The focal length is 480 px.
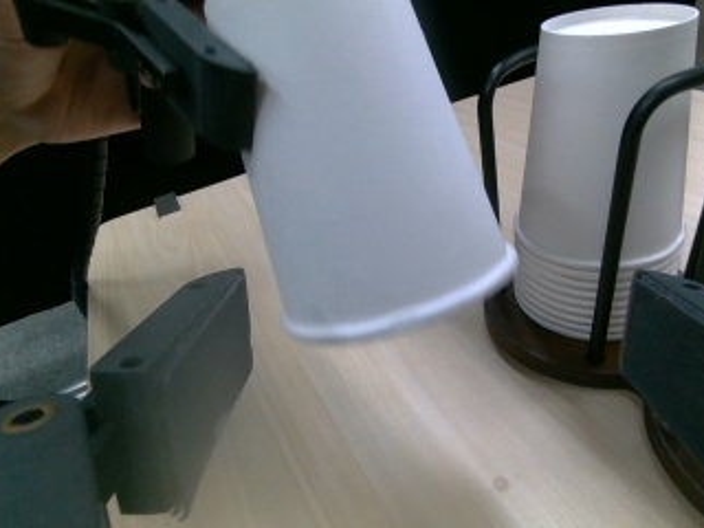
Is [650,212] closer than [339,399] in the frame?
Yes

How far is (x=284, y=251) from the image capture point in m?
0.128

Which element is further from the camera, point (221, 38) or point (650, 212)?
point (650, 212)

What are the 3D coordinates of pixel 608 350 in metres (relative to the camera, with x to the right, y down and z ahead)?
(0.115, 0.039, 0.205)

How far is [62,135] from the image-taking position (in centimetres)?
24.6

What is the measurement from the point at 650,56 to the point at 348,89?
0.113 m

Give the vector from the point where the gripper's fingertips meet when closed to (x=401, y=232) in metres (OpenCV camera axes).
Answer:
(-0.006, -0.014, 0.005)

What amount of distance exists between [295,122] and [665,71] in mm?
132

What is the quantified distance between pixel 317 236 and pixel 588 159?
0.378ft

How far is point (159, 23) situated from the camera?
4.67 inches

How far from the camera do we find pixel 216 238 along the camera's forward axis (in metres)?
0.392

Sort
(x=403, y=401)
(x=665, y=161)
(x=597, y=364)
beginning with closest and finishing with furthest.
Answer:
(x=665, y=161)
(x=597, y=364)
(x=403, y=401)

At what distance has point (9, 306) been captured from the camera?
4.196ft

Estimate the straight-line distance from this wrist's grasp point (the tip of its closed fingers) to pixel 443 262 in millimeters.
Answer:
11

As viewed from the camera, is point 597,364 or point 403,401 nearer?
point 597,364

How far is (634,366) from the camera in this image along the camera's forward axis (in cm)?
9.1

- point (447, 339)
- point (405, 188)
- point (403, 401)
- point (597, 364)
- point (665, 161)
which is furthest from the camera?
point (447, 339)

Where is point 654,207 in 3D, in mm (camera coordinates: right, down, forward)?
(119, -22, 178)

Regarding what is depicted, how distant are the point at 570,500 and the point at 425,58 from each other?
0.161m

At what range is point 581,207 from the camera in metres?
0.183

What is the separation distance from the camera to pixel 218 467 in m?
0.215

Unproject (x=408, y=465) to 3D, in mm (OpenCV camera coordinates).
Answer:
(23, 83, 196)

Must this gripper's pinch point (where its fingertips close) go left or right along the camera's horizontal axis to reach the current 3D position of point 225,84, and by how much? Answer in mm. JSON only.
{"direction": "left", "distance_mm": 47}

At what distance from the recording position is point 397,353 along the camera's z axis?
0.249 meters

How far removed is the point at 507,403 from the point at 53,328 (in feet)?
5.343

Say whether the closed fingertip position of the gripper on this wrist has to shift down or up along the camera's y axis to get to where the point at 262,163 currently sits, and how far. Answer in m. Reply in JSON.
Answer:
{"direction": "up", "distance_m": 0.032}

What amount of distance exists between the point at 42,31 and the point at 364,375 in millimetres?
183
